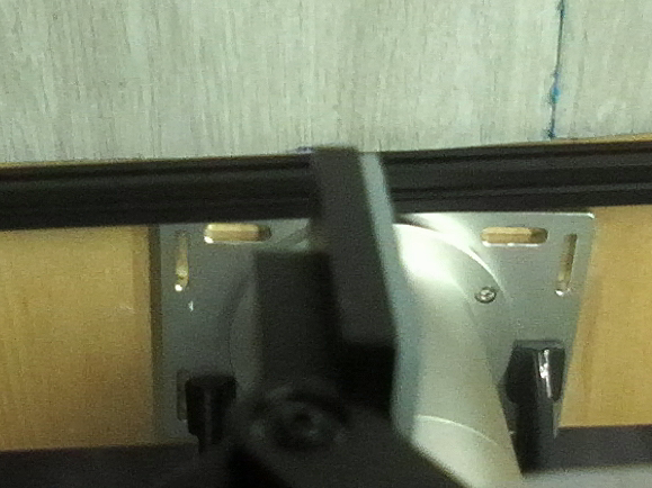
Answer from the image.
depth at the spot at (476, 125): 508 millimeters.
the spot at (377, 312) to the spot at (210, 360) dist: 451 millimeters.
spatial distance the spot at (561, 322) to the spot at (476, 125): 106 millimeters.
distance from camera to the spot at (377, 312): 115 millimeters.
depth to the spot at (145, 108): 495 millimeters.
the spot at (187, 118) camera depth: 499 millimeters.
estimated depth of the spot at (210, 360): 560 millimeters.
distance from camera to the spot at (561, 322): 557 millimeters.
